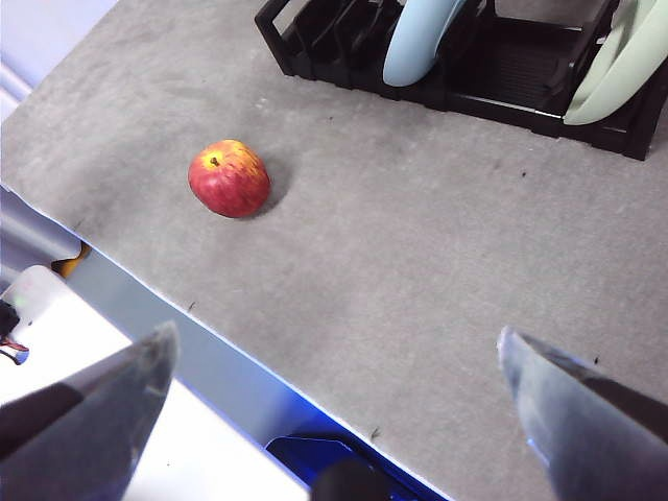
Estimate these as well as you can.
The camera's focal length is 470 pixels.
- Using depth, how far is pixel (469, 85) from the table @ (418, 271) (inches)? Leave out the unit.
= 8.0
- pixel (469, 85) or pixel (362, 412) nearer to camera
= pixel (362, 412)
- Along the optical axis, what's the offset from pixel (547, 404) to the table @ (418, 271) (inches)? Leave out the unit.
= 11.2
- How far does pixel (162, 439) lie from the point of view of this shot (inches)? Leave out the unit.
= 15.7
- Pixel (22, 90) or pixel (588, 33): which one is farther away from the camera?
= pixel (22, 90)
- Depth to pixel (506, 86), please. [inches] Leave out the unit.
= 17.7
